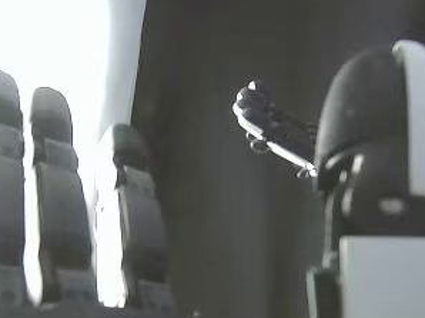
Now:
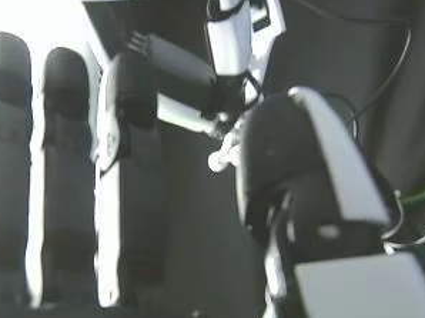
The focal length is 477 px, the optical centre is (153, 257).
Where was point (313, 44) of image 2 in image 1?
[330, 56]
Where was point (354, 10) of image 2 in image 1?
[373, 24]
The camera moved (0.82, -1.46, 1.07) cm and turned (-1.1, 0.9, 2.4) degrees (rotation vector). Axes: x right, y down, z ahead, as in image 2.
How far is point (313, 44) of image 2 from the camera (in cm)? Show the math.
Match in image 1: (330, 56)
Lens distortion: small
Without the rotation = (330, 56) rotated by (1.1, -0.9, -2.4) degrees = (314, 39)
Disparity in y = 39 − 44 = -5 px, too small to triangulate
Estimated depth ≈ 92.6 cm
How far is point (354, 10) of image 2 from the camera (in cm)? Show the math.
Match in image 1: (373, 24)
Lens distortion: too large to triangulate
Estimated depth ≈ 88.8 cm
